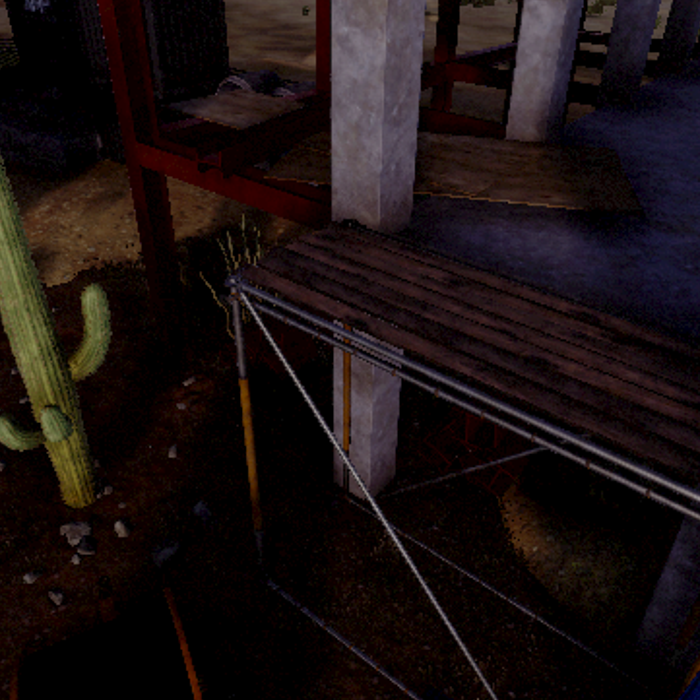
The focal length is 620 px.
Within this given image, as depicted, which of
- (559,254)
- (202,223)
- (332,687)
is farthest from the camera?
(202,223)

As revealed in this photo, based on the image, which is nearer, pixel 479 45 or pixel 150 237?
pixel 150 237

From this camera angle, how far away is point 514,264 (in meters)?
5.86

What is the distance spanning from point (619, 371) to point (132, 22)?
7.26 metres

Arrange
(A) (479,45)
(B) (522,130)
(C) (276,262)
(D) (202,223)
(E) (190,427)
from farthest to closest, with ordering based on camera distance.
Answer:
(A) (479,45)
(D) (202,223)
(E) (190,427)
(B) (522,130)
(C) (276,262)

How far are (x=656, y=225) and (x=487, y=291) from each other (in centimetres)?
299

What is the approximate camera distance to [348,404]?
7.42 metres

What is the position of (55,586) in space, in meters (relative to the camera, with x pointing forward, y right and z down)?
(7.51, -3.31, 2.63)

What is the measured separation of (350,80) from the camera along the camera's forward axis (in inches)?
216

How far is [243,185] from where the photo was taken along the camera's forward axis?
7277 mm

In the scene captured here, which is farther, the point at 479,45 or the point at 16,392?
the point at 479,45

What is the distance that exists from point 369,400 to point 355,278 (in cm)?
261

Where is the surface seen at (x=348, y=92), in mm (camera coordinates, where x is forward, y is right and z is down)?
(5559, -9, -2406)

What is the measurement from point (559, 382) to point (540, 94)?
19.5ft

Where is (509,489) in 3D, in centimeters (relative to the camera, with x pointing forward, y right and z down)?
(853, 218, 185)

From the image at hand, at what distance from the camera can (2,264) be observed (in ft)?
20.7

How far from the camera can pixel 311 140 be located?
8276 mm

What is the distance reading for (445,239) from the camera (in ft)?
20.7

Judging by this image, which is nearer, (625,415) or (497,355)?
(625,415)

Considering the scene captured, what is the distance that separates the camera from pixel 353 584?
7448 millimetres

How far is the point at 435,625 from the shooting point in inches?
276

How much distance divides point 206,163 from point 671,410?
19.0 feet

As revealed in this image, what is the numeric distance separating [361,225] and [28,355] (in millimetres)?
3906
